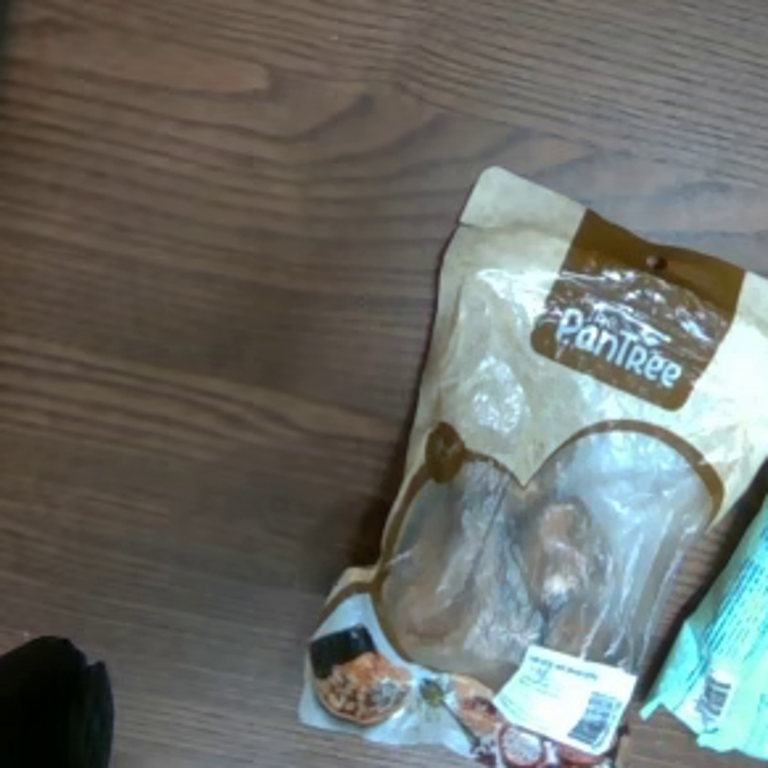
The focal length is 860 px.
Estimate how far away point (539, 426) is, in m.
0.33
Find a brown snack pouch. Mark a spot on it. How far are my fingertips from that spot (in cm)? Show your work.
Where the fingertips would meet: at (503, 691), depth ≈ 9.5 cm
Brown snack pouch: at (626, 357), depth ≈ 33.2 cm
Ahead = object depth − fingertip depth = 33.2 − 9.5 = 23.7 cm
Right of the fingertips ≈ 4.5 cm
Down from the fingertips ≈ -4.5 cm
Straight-line distance = √(ahead² + right² + down²) = √(23.7² + 4.5² + (-4.5)²) = 24.5 cm
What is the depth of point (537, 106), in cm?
33.9
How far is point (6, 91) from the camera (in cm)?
32.4
